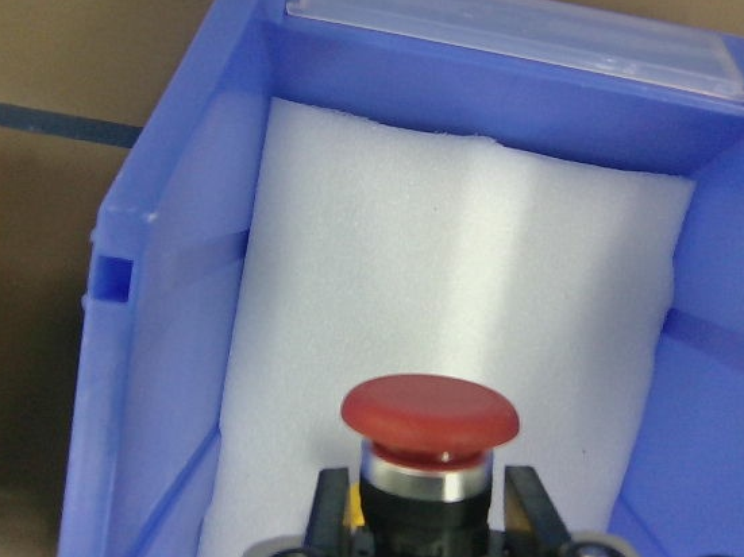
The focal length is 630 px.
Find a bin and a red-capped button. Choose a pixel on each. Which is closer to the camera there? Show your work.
Bin: at (401, 49), depth ≈ 21.0 cm
Red-capped button: at (411, 413), depth ≈ 14.0 cm
Compare the depths: 14.0 < 21.0
Closer to the camera: red-capped button
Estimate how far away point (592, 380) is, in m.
0.263
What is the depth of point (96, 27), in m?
0.269
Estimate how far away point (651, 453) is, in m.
0.254
